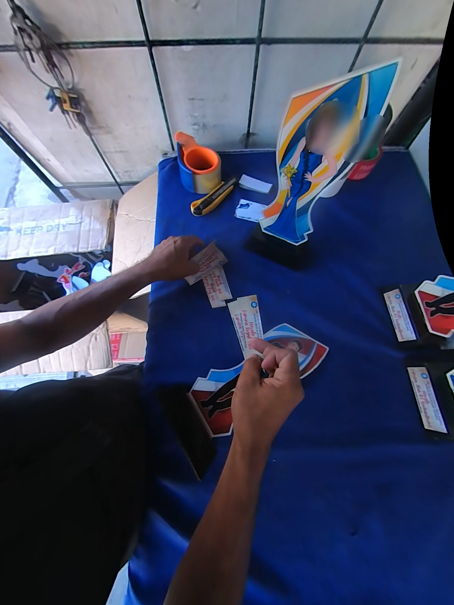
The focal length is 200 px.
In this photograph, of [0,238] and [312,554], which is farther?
[0,238]

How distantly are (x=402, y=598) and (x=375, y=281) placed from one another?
0.492m

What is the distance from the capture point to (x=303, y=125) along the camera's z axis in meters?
0.244

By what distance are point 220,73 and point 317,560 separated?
0.904 m

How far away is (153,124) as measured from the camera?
0.523 metres

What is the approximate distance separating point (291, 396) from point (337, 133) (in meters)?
0.308

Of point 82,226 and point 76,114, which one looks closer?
point 76,114

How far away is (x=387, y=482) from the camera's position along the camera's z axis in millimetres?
328

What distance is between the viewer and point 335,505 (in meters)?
0.322

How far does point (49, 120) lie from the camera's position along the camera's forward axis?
1.635 ft

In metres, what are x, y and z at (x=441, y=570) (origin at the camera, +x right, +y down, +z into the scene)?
(0.313, 0.391, 0.294)

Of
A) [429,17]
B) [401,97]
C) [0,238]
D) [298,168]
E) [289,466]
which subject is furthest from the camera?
[0,238]

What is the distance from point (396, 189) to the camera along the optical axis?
51.9 cm

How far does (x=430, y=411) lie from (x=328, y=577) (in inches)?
11.72

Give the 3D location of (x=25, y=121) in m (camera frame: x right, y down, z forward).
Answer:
(-0.505, -0.452, 0.503)

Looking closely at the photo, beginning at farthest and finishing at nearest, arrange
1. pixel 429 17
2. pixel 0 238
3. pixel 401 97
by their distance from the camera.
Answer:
pixel 0 238
pixel 401 97
pixel 429 17

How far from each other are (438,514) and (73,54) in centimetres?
104.8

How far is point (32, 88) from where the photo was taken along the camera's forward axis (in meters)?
0.436

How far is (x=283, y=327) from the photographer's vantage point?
40.1 cm

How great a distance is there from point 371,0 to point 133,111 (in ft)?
1.686

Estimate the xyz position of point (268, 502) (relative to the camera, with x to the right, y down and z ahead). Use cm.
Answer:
(6.6, 31.9, 32.1)

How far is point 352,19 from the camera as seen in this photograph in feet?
1.250

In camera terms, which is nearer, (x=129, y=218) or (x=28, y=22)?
(x=28, y=22)
